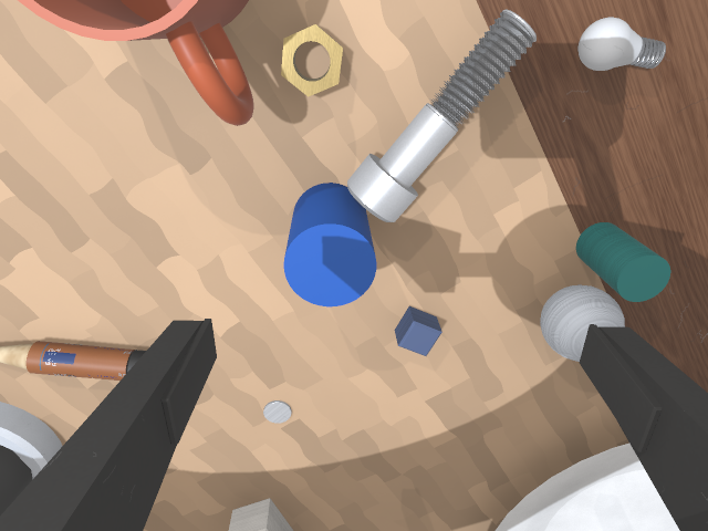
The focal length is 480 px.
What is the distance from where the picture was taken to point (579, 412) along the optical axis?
1.072 feet

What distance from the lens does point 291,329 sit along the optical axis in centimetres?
28.6

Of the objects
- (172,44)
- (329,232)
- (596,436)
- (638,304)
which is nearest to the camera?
(172,44)

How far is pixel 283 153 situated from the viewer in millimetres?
239

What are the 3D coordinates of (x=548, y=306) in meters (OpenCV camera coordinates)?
(0.109, 0.023, 0.266)

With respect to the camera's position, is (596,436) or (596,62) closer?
(596,62)

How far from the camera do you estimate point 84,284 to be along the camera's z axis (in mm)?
266

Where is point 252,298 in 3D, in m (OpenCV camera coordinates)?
(-0.058, 0.019, 0.275)

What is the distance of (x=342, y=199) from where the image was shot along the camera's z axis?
0.225 m

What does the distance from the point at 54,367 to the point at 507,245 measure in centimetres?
26.4

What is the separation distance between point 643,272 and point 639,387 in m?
0.163

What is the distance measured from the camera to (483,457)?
34.2cm

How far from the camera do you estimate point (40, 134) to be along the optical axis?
22.9cm

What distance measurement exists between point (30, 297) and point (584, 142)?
312 millimetres

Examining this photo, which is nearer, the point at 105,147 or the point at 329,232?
the point at 329,232

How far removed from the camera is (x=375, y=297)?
0.913ft

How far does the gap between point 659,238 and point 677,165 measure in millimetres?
42
